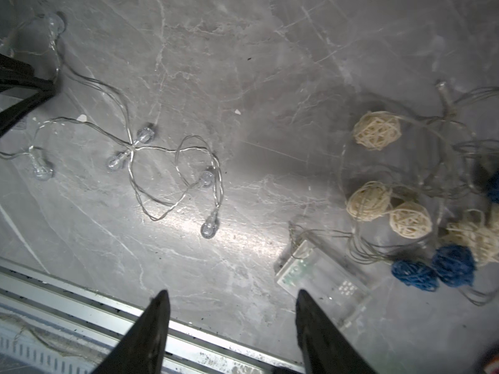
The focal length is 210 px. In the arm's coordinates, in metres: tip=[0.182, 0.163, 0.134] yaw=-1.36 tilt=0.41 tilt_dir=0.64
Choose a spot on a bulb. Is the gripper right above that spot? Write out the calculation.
Bulb: pixel (210, 227)
Going straight down, the gripper lands at: (249, 222)
Offset right in the picture ≈ -0.043 m
Offset up in the picture ≈ -0.008 m
Picture right, in the arm's axes = (cos(yaw), sin(yaw)) = (cos(-1.36), sin(-1.36)) = (0.209, -0.978)
Picture up, in the arm's axes = (-sin(yaw), cos(yaw)) = (0.978, 0.209)
Move = offset right · picture right + offset up · picture up = -0.043 · (0.209, -0.978) + (-0.008) · (0.978, 0.209) = (-0.017, 0.040) m
Goal = tip + move = (0.182, 0.163) + (-0.017, 0.040) = (0.165, 0.203) m
Length of the move = √((-0.017)² + 0.040²) = 0.043 m
Lined up (within 0.02 m)? 0.043 ≥ 0.02, so no
